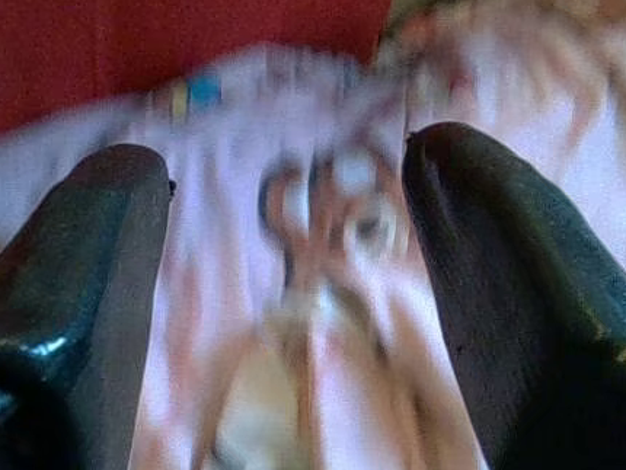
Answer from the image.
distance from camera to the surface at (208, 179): 43 cm
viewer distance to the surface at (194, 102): 50 cm
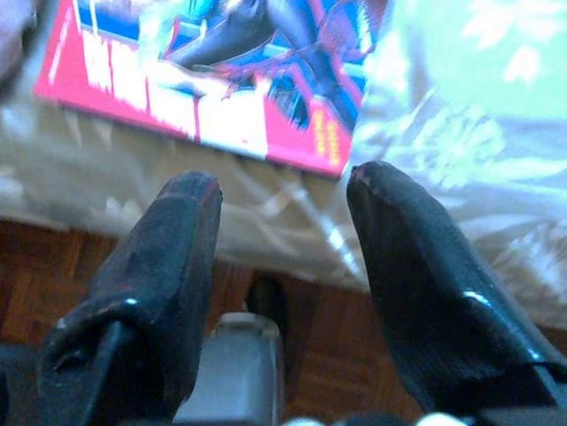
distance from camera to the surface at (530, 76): 24 cm
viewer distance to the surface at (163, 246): 6 cm
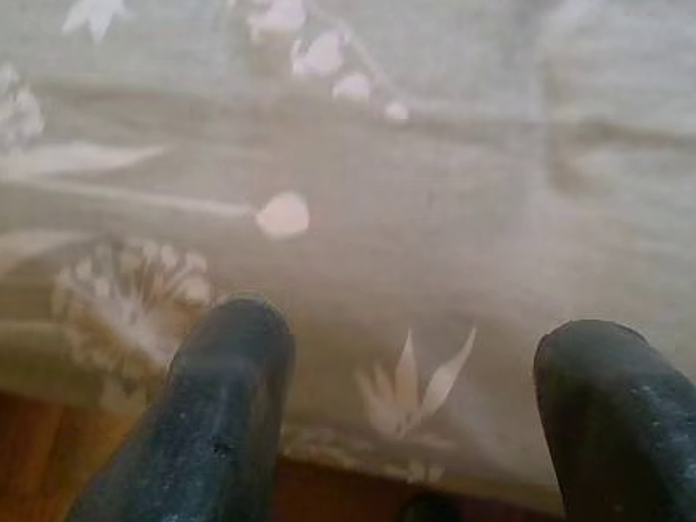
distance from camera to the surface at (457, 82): 29 cm
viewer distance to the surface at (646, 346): 8 cm
